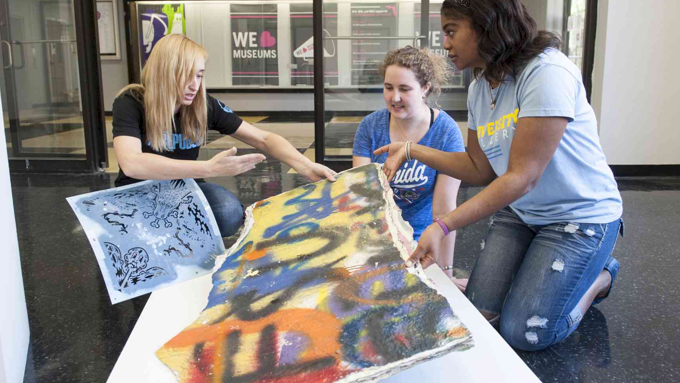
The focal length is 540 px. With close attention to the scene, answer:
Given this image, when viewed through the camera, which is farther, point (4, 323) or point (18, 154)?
point (18, 154)

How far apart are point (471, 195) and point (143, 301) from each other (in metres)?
2.52

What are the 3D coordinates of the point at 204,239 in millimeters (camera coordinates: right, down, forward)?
(-424, 151, 1704)

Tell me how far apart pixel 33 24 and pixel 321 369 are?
4889 millimetres

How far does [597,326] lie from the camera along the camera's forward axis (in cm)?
198

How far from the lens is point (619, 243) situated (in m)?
2.88

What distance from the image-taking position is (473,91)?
1.79m

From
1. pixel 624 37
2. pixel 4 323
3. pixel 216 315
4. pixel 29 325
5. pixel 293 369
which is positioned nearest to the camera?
pixel 293 369

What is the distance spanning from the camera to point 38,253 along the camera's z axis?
2.79 m

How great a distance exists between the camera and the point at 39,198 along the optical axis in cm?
392

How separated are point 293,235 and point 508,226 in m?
0.84

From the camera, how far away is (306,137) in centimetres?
683

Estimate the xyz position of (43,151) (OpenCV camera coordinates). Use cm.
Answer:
(-271, -36, 497)

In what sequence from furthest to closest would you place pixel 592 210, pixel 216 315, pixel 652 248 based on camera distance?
pixel 652 248, pixel 592 210, pixel 216 315

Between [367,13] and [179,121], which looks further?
[367,13]

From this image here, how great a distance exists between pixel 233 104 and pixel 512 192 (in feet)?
27.2

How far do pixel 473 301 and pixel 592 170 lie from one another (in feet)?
1.93

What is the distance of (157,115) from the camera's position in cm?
194

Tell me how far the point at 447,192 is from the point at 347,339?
113 cm

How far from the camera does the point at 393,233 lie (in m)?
1.32

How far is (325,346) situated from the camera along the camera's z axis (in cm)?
98

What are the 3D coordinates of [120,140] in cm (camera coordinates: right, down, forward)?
(-76, -18, 188)
